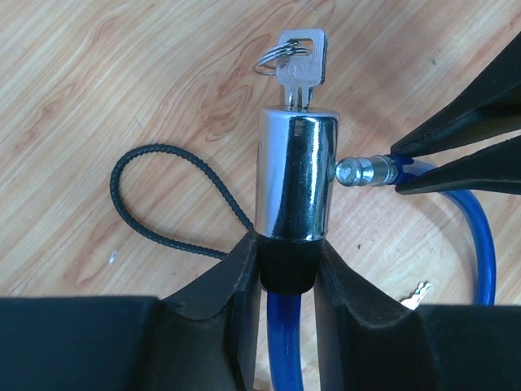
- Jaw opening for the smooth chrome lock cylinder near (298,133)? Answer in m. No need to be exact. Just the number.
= 0.02
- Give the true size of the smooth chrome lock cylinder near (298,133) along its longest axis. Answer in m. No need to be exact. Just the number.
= 0.04
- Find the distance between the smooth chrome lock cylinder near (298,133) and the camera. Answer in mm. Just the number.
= 101
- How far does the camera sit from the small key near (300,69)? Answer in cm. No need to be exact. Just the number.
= 11
